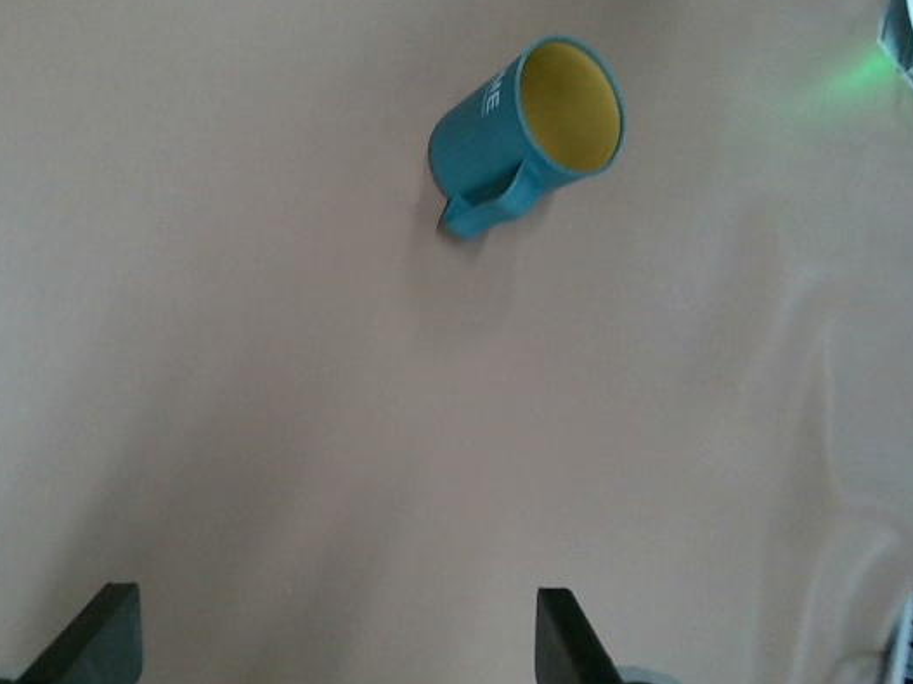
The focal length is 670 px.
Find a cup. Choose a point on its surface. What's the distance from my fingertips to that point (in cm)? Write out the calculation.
Where the fingertips would meet: at (340, 600), depth ≈ 16.4 cm
Cup: at (524, 132), depth ≈ 35.4 cm
Ahead = object depth - fingertip depth = 35.4 - 16.4 = 19.0 cm
Right of the fingertips ≈ 8.5 cm
Down from the fingertips ≈ -17.5 cm
Total distance = √(ahead² + right² + down²) = √(19.0² + 8.5² + (-17.5)²) = 27.2 cm
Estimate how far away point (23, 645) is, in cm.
30.7
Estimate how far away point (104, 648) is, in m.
0.13
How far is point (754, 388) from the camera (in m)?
0.57
